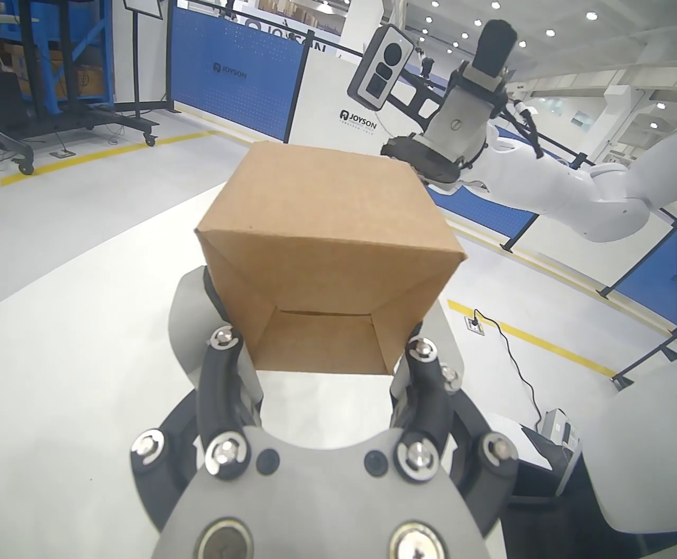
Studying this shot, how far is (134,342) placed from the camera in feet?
0.872

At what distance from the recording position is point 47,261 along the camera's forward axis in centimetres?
96.3

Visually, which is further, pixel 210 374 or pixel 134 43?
pixel 134 43

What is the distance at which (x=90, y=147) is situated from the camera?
172.8 cm

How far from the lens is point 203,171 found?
1.994 m

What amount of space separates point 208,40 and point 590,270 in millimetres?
5133

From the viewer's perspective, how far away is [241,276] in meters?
0.086

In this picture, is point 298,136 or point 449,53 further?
point 449,53

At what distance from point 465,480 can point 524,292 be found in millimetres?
2799

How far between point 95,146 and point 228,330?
2.589 meters

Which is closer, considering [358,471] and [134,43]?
[358,471]

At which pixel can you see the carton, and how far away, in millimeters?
[322,210], 78 millimeters

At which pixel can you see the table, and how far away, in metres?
(79, 370), 0.226 metres

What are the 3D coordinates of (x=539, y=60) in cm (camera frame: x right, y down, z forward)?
(395.0, -408.5, 413.8)

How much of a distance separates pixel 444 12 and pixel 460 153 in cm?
694.7

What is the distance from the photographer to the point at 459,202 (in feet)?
9.229

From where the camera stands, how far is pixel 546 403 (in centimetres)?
129.9

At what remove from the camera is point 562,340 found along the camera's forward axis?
6.002 ft

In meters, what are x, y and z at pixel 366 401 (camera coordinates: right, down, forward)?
(0.054, 0.145, 0.311)
